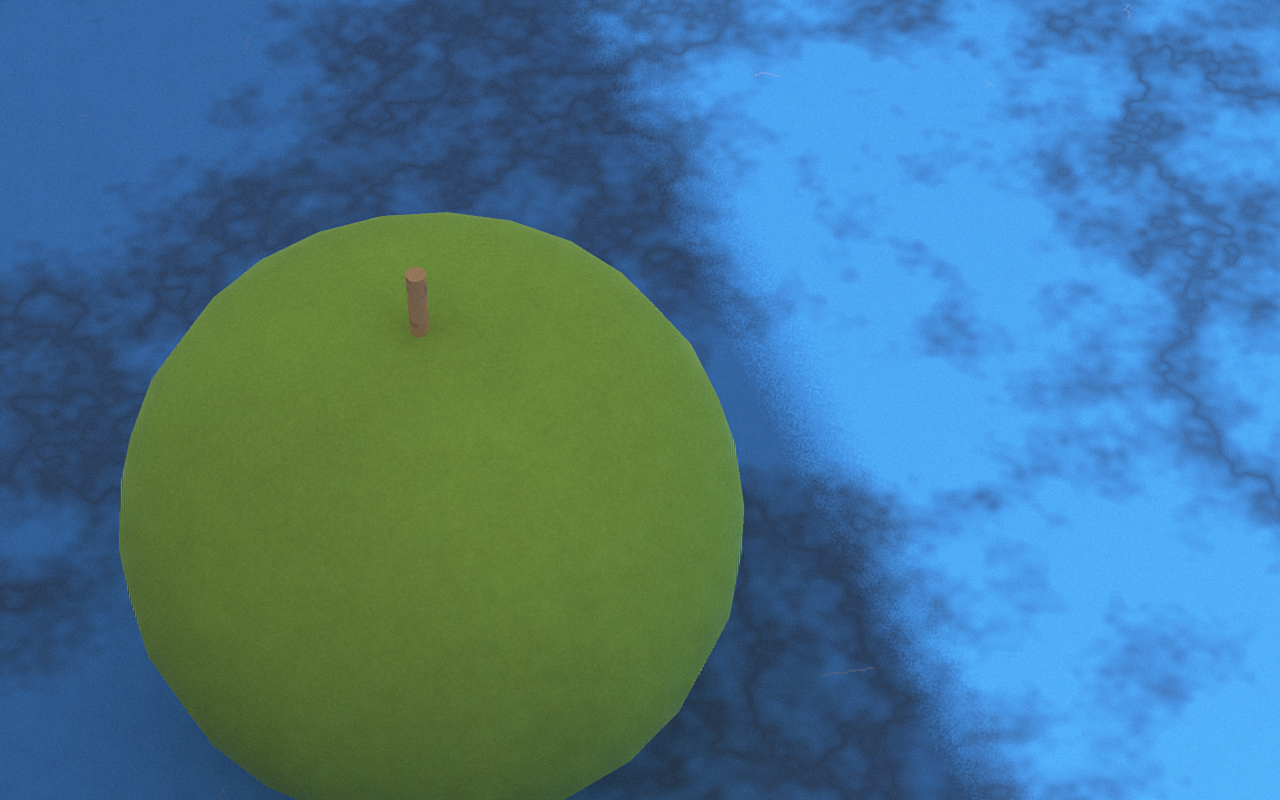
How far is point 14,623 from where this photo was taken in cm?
43.8

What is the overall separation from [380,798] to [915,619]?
9.6 cm

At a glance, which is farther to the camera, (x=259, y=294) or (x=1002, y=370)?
(x=1002, y=370)

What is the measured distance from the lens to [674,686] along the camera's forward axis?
387mm

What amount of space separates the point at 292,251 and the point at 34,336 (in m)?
0.097

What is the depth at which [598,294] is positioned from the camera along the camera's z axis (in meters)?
0.385

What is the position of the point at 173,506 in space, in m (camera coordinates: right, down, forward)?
(-0.058, 0.013, 0.374)

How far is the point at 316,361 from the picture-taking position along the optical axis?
0.371 metres

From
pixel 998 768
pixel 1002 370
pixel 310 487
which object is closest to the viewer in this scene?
pixel 310 487

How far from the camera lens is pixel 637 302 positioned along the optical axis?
0.392 m

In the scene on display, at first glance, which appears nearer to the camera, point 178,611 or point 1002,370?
point 178,611

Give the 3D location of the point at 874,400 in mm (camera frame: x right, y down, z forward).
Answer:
(37, 0, 466)

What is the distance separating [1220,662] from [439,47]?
0.575 feet

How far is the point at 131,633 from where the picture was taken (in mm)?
437

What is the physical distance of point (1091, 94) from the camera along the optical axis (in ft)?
1.676

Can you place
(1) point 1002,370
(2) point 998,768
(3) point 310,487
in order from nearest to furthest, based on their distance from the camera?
(3) point 310,487
(2) point 998,768
(1) point 1002,370

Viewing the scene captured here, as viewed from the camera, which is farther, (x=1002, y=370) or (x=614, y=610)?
(x=1002, y=370)

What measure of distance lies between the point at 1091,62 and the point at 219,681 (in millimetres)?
213

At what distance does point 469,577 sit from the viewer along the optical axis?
36.2cm

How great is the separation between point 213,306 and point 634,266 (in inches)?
4.24

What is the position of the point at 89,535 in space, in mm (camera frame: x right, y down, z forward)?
(-82, 20, 448)

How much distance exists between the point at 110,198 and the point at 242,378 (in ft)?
0.421

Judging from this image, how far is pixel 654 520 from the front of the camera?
0.373 meters
